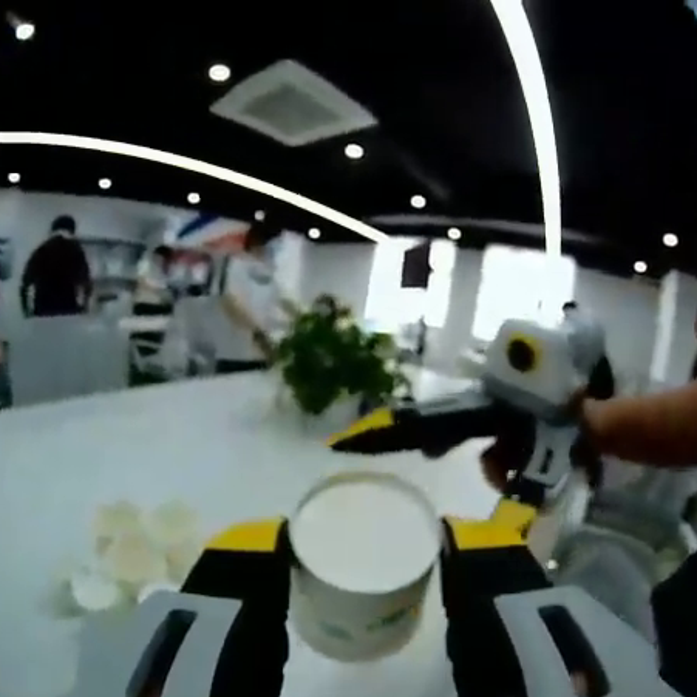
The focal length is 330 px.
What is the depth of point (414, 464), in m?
0.755
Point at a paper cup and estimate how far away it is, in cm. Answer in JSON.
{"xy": [365, 532], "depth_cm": 9.7}
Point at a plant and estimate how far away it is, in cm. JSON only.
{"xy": [328, 359], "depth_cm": 78.0}
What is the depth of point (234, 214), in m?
5.136
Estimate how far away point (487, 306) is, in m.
5.052
